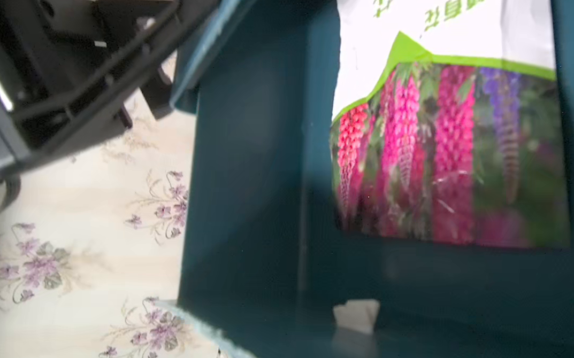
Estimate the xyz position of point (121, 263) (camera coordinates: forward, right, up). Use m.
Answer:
(0.655, -0.264, -0.127)

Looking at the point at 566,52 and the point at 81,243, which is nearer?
the point at 566,52

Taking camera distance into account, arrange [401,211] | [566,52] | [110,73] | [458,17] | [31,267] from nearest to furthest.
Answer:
[566,52]
[458,17]
[401,211]
[110,73]
[31,267]

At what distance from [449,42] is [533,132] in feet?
0.114

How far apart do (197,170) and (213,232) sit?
2.6 cm

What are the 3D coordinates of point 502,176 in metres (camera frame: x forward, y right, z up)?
(0.079, 0.052, 0.001)

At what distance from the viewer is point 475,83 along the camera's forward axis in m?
0.085

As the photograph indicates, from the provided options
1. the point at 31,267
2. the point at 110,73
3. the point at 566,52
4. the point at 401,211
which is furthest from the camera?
the point at 31,267

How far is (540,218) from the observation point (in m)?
0.073

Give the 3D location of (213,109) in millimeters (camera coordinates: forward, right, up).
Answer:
(167, -31, 29)

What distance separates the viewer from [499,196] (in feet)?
0.261

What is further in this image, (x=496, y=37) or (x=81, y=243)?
(x=81, y=243)

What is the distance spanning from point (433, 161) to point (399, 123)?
0.064 feet

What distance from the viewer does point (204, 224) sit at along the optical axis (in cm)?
16.5

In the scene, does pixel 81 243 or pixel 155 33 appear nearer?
pixel 155 33

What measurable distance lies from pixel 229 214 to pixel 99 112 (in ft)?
0.204

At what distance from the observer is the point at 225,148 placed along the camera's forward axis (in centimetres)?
16.9

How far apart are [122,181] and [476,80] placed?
0.635 metres

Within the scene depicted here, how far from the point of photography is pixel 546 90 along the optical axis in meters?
0.071

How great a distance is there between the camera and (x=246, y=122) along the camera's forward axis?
17.3 centimetres

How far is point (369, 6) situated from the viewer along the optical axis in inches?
5.28

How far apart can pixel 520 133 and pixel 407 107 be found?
0.127 feet

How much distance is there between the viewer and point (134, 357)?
2.253ft
